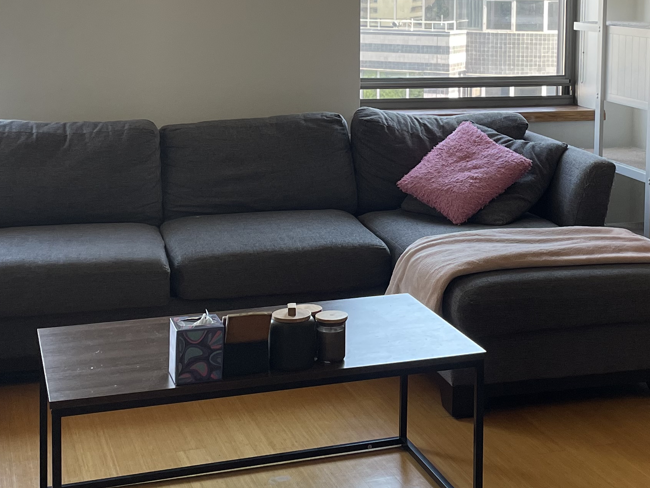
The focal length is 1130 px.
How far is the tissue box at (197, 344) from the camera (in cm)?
260.9
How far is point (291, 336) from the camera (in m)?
2.691
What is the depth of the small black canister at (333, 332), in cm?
273.4
